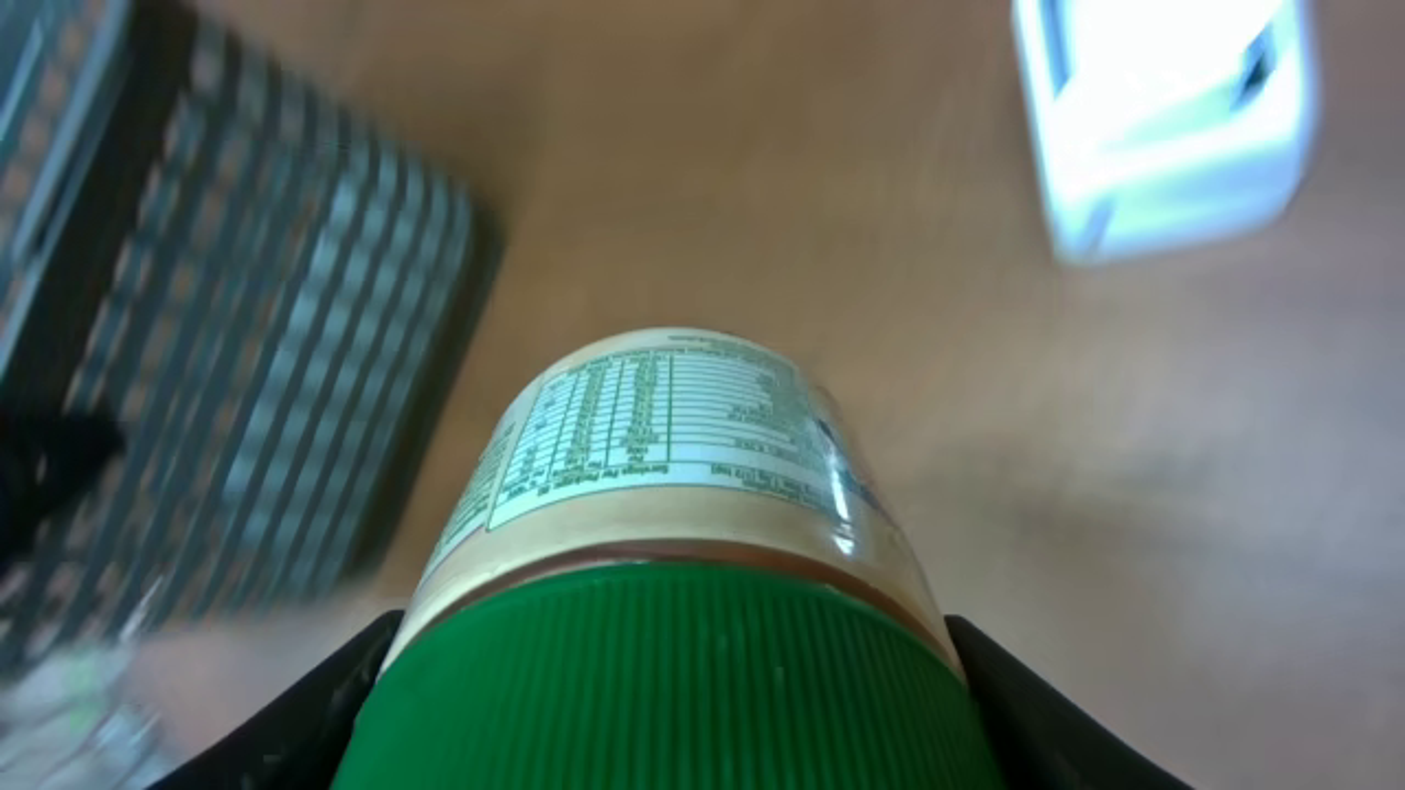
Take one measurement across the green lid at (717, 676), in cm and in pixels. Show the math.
Real size ≈ 5.6 cm
Edges: (383, 676), (953, 676)
Size in pixels = 953 - 383 = 570 px
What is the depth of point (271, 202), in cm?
40.8
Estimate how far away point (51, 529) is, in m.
0.368
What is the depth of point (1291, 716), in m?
0.274
